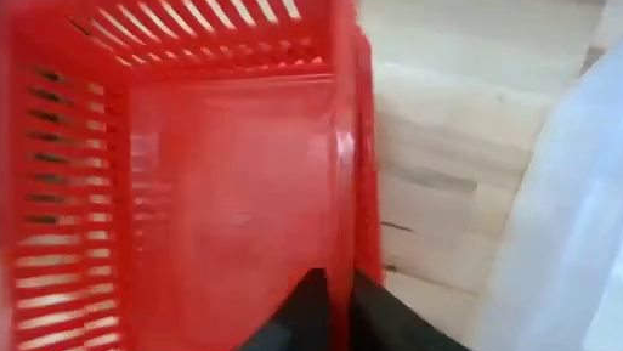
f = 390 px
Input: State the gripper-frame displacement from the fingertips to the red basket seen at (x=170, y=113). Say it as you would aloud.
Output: three inches to the left, one inch up, four inches forward
